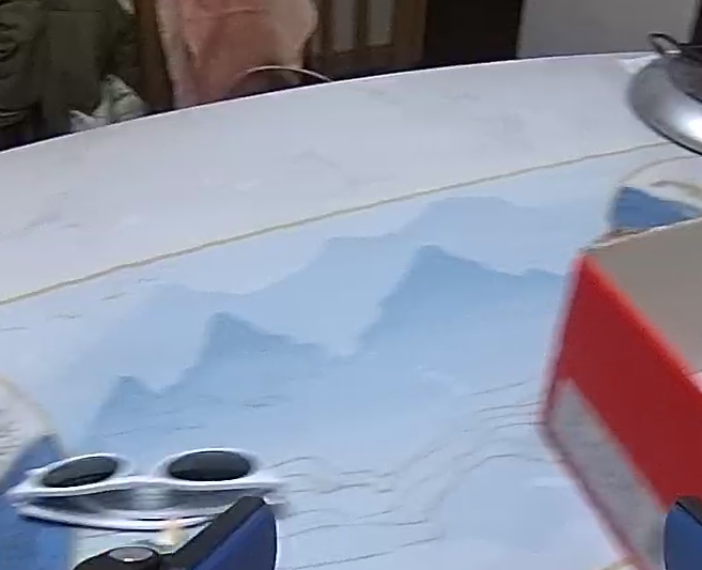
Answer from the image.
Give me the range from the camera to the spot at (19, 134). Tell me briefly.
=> Relative to the camera, the spot at (19, 134) sits at a depth of 122.3cm.
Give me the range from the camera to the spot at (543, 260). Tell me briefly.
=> Relative to the camera, the spot at (543, 260) sits at a depth of 49.3cm.
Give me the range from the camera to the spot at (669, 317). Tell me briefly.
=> Relative to the camera, the spot at (669, 317) sits at a depth of 36.9cm.
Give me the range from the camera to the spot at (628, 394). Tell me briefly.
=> Relative to the camera, the spot at (628, 394) sits at a depth of 30.3cm.
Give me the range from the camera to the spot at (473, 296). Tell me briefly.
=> Relative to the camera, the spot at (473, 296) sits at a depth of 46.6cm.
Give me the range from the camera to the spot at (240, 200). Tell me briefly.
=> Relative to the camera, the spot at (240, 200) sits at a depth of 54.1cm.
